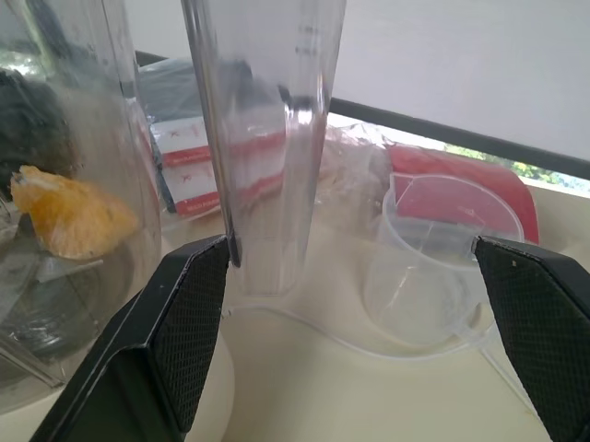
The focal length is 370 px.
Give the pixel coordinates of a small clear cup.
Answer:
(433, 266)

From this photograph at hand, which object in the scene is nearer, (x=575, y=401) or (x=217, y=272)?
(x=575, y=401)

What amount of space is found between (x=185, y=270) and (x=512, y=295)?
73 millimetres

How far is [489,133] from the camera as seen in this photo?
635 millimetres

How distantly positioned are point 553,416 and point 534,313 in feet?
0.063

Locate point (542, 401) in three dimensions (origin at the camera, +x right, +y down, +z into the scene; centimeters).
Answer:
(5.0, 3.6, 7.1)

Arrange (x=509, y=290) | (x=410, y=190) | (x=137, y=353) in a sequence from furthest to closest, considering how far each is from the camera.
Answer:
(x=410, y=190), (x=509, y=290), (x=137, y=353)

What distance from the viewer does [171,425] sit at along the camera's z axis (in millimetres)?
64

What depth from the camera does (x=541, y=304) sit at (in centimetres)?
7.1

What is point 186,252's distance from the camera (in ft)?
0.259

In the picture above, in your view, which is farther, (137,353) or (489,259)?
(489,259)

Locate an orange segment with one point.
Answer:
(69,211)

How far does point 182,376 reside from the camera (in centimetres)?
6.6

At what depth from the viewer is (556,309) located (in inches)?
2.64

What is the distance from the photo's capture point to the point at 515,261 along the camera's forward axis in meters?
0.081

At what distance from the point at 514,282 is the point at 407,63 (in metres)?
0.609

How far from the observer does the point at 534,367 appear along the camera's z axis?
7.4 cm

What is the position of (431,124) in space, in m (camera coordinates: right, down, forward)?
(0.256, -0.173, 0.648)
